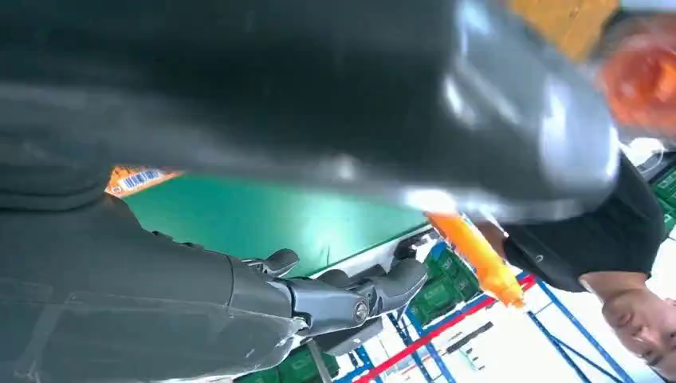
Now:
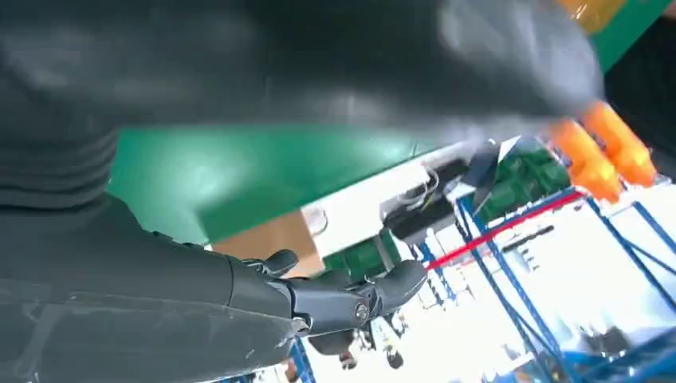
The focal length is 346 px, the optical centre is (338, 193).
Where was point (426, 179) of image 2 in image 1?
hidden
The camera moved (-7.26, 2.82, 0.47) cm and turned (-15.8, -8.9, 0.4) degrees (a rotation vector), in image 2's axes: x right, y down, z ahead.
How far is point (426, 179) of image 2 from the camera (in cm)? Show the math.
In image 1: hidden, so can't triangulate
Depth by eye ≈ 87.7 cm
